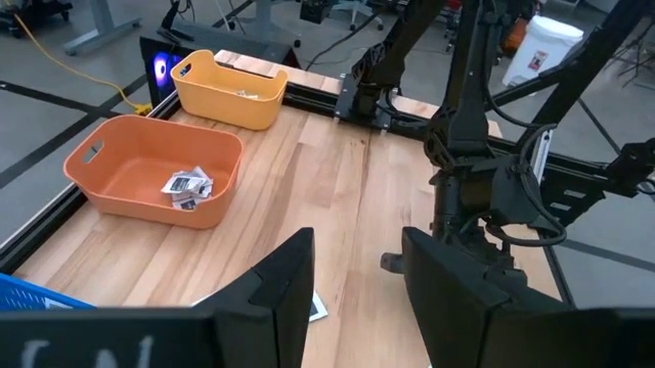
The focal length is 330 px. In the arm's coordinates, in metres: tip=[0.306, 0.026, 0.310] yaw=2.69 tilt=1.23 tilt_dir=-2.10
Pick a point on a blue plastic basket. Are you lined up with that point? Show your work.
Blue plastic basket: pixel (24, 296)
Spot straight below the gripper: below the picture
Gap right in the picture ≈ -0.272 m
Gap up in the picture ≈ 0.110 m
Picture right, in the arm's axes = (cos(yaw), sin(yaw)) = (cos(2.69), sin(2.69)) = (-0.900, 0.436)
Picture up, in the arm's axes = (-sin(yaw), cos(yaw)) = (-0.436, -0.900)
Move = gap right × picture right + gap up × picture up = -0.272 × (-0.900, 0.436) + 0.110 × (-0.436, -0.900) = (0.197, -0.218) m
Goal = tip + move = (0.306, 0.026) + (0.197, -0.218) = (0.503, -0.192) m
Distance to move = √(0.197² + (-0.218)²) = 0.294 m
Lined up (within 0.02 m)? 0.294 ≥ 0.02, so no
